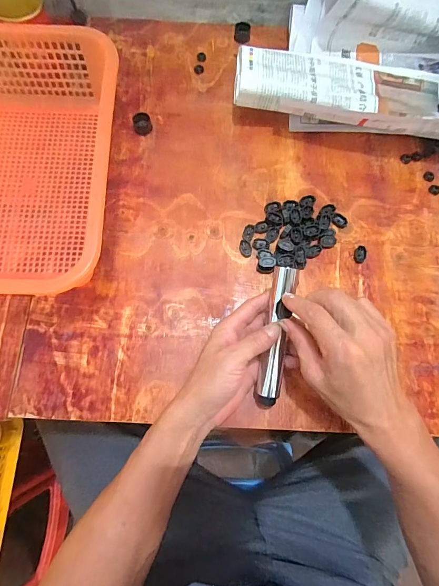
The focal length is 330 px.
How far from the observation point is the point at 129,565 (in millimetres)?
307

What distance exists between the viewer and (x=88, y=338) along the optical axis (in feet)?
1.308

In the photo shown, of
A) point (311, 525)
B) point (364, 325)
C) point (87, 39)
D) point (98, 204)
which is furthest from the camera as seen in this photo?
point (311, 525)

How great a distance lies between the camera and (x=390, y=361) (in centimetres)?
29.9

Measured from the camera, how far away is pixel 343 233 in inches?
17.53

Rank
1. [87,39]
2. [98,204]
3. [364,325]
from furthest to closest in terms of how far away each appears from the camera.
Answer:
[87,39], [98,204], [364,325]

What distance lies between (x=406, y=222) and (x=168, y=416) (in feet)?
1.281

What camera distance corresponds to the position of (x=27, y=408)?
1.238 feet

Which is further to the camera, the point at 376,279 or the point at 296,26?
the point at 296,26

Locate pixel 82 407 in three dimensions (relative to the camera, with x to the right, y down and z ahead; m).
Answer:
(-0.155, 0.130, 0.379)

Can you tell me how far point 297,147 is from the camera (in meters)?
0.478

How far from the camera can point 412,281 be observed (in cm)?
42.9

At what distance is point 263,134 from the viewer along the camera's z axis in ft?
1.579

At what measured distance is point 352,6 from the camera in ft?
1.449

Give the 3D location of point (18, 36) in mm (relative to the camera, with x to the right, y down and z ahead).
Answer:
(-250, -319, 417)

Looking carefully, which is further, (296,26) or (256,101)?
(296,26)

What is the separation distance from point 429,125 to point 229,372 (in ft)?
1.370

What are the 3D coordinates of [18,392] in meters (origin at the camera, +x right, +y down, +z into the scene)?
(-0.230, 0.113, 0.382)

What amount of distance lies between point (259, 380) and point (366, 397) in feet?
0.374

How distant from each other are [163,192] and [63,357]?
9.63 inches

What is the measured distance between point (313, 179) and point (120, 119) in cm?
28.8

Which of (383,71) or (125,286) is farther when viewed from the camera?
(383,71)

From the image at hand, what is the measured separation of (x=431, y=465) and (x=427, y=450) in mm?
12
